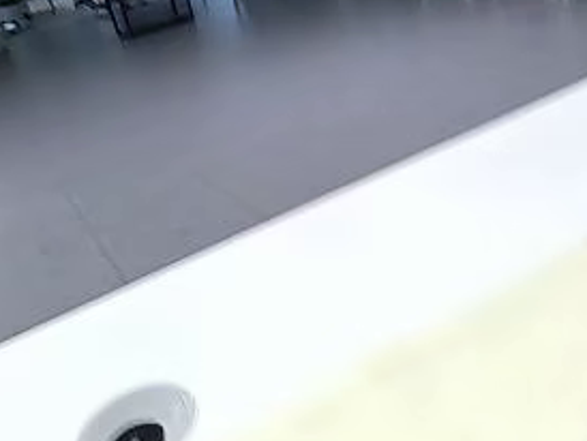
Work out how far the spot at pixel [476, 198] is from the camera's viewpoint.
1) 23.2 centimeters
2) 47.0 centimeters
2
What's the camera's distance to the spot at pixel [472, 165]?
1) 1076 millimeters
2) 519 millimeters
2
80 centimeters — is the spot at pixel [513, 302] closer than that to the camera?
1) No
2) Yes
2
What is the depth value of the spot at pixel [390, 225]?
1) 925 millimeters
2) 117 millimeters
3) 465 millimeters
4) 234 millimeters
3
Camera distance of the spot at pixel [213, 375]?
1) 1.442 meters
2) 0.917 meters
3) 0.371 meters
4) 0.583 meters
3
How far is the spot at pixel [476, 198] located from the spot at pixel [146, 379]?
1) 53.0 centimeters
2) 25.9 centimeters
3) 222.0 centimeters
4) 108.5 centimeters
2
